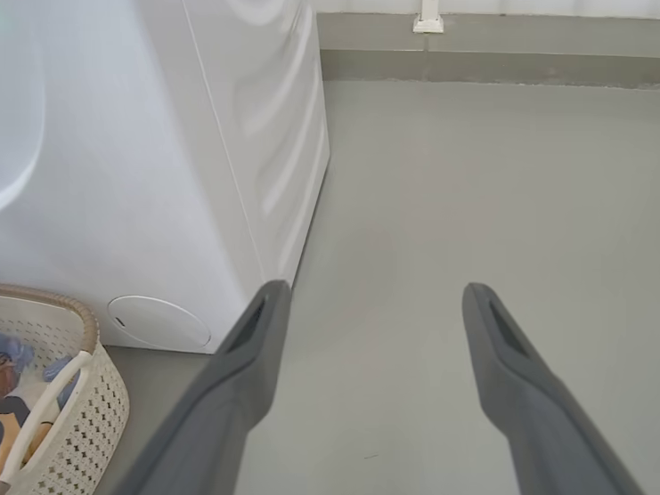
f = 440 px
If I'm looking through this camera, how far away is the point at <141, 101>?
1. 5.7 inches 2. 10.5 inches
2
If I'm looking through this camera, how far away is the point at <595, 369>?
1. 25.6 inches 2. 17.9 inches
2
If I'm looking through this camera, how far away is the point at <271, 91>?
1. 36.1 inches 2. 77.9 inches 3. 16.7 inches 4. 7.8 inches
3
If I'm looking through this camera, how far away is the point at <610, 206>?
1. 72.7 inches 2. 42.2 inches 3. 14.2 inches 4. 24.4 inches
4
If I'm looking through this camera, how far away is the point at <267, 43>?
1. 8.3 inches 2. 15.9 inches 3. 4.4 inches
2
